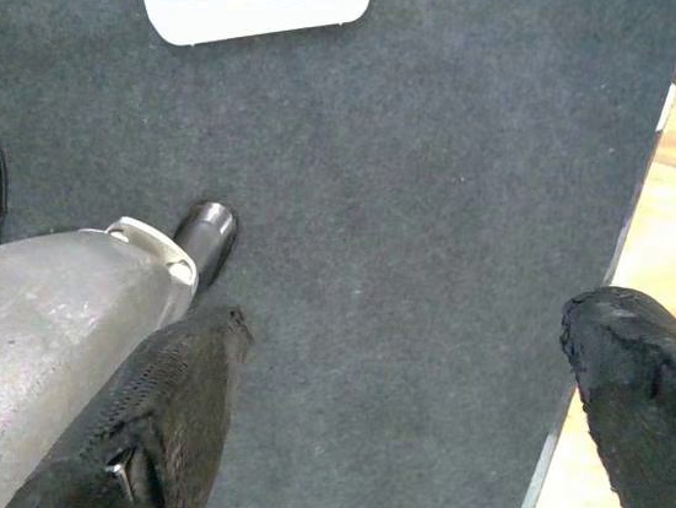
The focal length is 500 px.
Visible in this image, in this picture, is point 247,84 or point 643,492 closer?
point 643,492

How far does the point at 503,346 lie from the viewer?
2.214ft

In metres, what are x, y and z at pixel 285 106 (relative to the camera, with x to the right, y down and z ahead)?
(-0.064, -0.181, 0.615)

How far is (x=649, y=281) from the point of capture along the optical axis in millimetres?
688

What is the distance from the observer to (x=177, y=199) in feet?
2.039

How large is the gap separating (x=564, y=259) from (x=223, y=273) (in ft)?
1.490

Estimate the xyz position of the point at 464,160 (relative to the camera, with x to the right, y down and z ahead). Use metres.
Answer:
(0.164, -0.122, 0.646)

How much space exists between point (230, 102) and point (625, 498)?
0.603 meters

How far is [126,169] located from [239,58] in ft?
0.633

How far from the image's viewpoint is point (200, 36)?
0.581 metres

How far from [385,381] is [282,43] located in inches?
17.64

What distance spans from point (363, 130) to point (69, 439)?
1.951 feet

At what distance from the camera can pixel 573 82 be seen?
647 mm

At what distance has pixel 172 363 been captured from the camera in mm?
74

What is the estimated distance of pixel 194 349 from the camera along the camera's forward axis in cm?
7.8

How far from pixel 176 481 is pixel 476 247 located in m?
0.629

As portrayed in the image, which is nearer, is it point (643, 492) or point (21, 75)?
point (643, 492)

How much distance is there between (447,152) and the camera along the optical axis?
2.106 ft

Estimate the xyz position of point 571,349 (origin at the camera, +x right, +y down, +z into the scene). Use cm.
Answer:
(4.6, 1.9, 9.6)

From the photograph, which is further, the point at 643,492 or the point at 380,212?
the point at 380,212

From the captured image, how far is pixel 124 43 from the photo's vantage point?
0.593 meters
